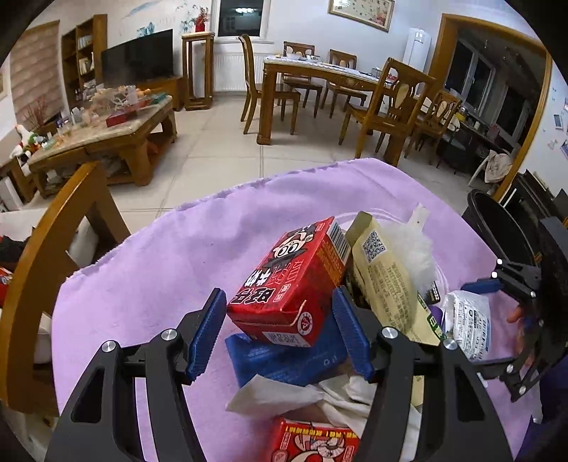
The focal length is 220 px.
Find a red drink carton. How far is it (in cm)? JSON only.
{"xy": [283, 304], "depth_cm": 9.2}
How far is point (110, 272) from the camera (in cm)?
14.8
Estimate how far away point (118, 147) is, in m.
1.030
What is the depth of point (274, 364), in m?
0.108
